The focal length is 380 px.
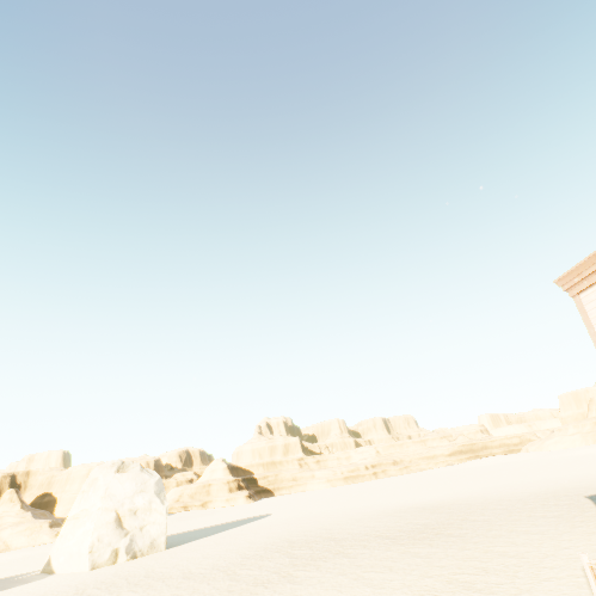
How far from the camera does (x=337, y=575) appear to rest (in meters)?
15.1

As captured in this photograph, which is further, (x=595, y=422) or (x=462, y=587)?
(x=595, y=422)

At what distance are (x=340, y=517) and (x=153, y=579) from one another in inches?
664

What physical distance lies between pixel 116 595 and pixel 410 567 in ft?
44.9

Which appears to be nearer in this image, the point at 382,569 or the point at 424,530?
the point at 382,569

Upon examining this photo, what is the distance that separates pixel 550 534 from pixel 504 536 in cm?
184

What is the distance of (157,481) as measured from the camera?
112ft

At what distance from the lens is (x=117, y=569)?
25740 millimetres

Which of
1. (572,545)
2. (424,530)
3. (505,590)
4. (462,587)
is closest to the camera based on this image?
(505,590)

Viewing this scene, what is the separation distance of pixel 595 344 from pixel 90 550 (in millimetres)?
32982

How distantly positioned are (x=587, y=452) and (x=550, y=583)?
2605 inches

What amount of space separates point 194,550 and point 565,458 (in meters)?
60.1

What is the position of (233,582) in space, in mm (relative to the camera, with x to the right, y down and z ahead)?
(-2675, 12353, 16911)

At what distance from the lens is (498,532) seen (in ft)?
57.0

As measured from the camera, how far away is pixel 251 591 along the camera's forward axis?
14.9m

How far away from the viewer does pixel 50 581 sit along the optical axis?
25593 millimetres

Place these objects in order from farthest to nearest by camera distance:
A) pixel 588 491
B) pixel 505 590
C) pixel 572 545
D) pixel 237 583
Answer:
pixel 588 491
pixel 237 583
pixel 572 545
pixel 505 590

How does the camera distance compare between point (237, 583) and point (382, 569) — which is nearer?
point (382, 569)

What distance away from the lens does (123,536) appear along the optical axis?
29.4 metres

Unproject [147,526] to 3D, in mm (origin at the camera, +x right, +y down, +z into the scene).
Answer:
(-11600, 17983, 31194)

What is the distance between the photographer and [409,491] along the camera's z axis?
46279mm

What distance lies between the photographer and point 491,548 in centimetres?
1481

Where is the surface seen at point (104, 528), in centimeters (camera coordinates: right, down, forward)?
(-1390, 1687, 2921)
